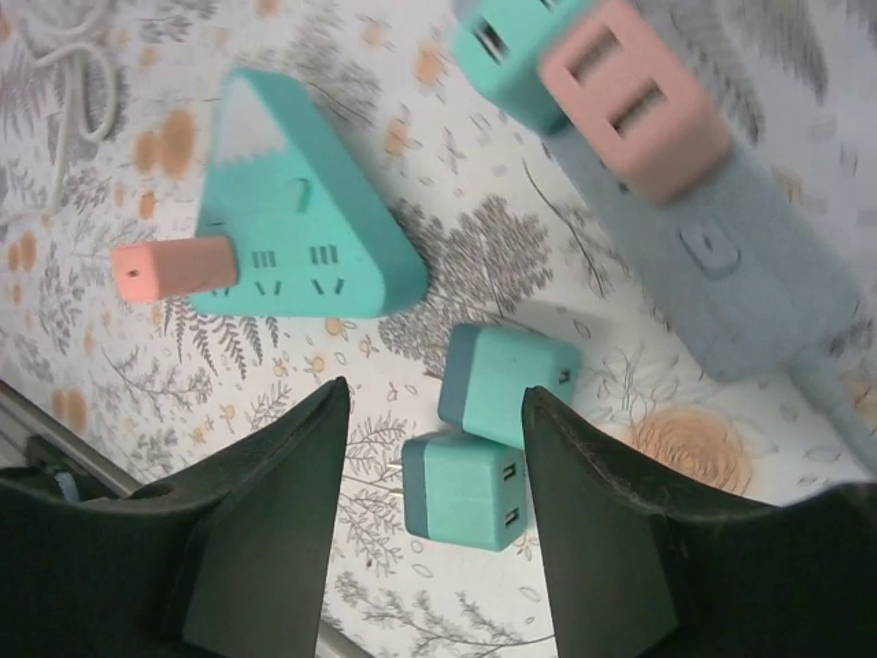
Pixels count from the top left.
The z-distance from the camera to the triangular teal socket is 23.8 centimeters.
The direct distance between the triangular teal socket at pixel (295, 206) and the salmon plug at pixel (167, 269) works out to 6.7 centimeters.
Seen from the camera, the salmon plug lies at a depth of 24.6 centimeters.
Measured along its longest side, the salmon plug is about 5.7 centimeters.
